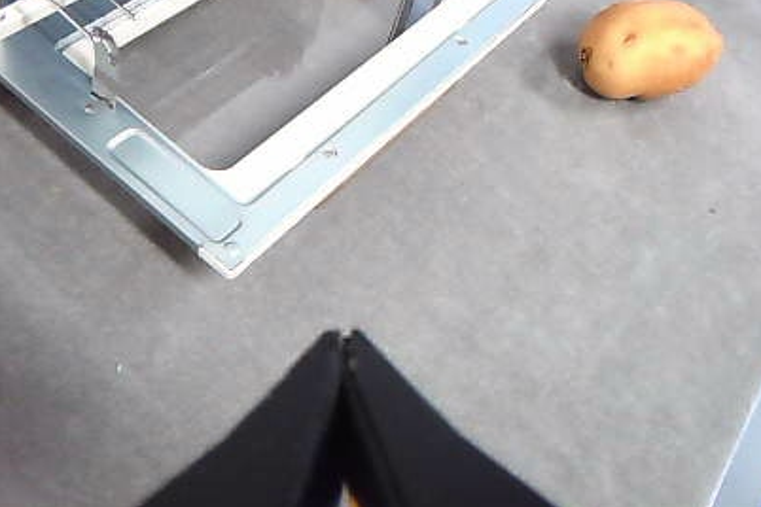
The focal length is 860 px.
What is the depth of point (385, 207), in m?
0.467
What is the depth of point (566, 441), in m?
0.417
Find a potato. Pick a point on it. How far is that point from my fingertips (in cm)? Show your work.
Where the fingertips would meet: pixel (348, 392), depth ≈ 12.3 cm
Potato: pixel (644, 48), depth ≈ 52.4 cm
Forward = object depth - fingertip depth = 52.4 - 12.3 = 40.1 cm
Right of the fingertips ≈ 18.3 cm
Down from the fingertips ≈ -11.4 cm
Straight-line distance = √(forward² + right² + down²) = √(40.1² + 18.3² + (-11.4)²) = 45.5 cm
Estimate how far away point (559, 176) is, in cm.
51.3
